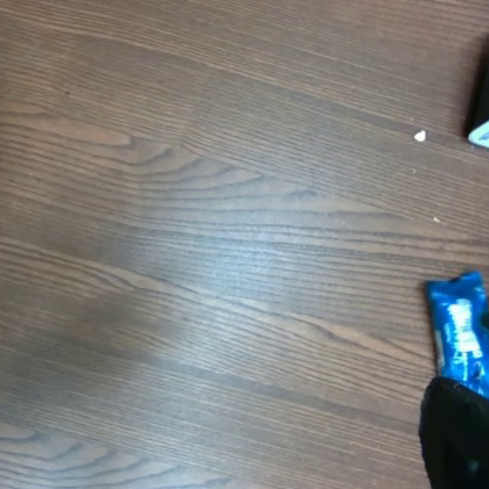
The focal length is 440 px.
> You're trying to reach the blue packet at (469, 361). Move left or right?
My answer: right.
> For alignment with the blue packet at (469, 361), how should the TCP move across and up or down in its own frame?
Shift 270 millimetres right and 208 millimetres down.
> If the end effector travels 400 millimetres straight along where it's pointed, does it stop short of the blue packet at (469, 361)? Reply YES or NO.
NO
